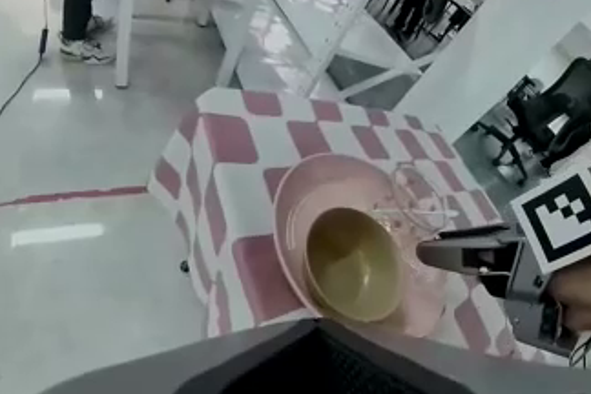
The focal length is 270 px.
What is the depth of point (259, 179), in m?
0.32
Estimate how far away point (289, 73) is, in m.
1.49
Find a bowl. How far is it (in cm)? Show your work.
Pixel: (354, 267)
Edge pixels: (307, 266), (400, 266)
Apparent span = 400 − 307 = 93 px
True span ≈ 10.0 cm
Depth = focal length × true span ÷ apparent span = 270 × 10.0 ÷ 93 = 29.0 cm
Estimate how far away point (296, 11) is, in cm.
89.8
